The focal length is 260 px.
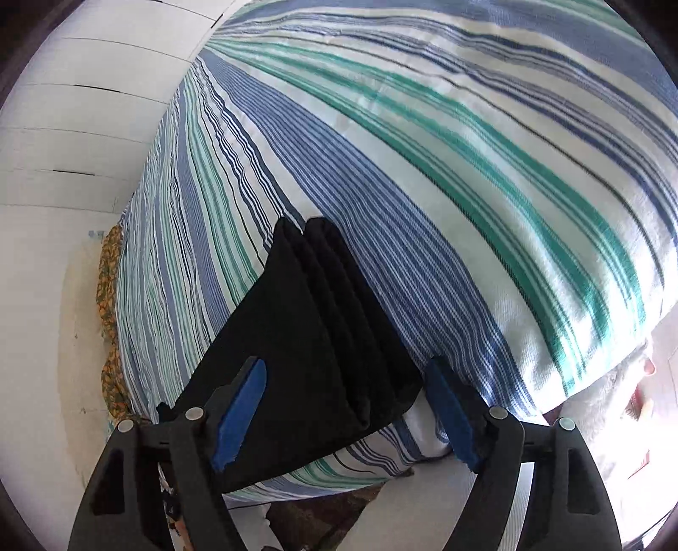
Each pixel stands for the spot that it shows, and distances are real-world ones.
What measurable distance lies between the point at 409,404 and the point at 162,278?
58.4 cm

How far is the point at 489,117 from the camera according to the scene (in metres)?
0.102

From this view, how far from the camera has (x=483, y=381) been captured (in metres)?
0.098

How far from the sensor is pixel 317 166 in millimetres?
187

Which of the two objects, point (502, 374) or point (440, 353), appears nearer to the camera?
point (502, 374)

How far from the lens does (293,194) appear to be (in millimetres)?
201

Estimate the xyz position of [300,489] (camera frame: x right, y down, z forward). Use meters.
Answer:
(-0.037, 0.178, 0.181)

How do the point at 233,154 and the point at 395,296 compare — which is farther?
the point at 233,154

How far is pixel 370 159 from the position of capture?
0.153 m

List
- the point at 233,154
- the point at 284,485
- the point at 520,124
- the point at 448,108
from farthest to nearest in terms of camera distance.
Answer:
the point at 233,154 > the point at 284,485 > the point at 448,108 > the point at 520,124

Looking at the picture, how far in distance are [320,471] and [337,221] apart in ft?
0.570

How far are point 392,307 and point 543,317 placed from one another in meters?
0.076

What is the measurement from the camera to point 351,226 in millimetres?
158

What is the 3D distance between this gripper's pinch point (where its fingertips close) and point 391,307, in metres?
0.038

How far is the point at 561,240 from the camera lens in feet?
0.253

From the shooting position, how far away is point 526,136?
0.289ft

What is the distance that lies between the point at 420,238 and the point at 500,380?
0.255ft

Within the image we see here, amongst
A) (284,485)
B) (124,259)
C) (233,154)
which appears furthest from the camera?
(124,259)

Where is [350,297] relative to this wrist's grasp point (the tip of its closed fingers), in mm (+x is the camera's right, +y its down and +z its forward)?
(3, -33, 8)

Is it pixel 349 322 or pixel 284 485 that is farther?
pixel 284 485

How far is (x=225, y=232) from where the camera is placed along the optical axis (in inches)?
10.99

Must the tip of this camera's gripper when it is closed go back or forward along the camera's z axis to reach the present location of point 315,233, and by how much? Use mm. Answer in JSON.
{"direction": "forward", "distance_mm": 36}

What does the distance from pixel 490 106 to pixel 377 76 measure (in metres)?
0.101

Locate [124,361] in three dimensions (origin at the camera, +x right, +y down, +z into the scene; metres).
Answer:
(-0.939, 0.304, 0.801)

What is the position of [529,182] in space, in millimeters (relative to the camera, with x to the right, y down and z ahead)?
(86, -49, 89)

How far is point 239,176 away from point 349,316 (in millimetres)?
235

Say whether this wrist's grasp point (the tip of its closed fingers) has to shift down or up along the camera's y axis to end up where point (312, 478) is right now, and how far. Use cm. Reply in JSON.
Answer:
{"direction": "down", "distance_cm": 10.4}
